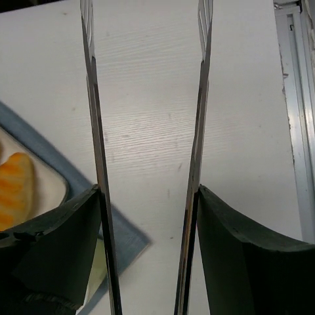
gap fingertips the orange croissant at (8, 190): 30.6 cm
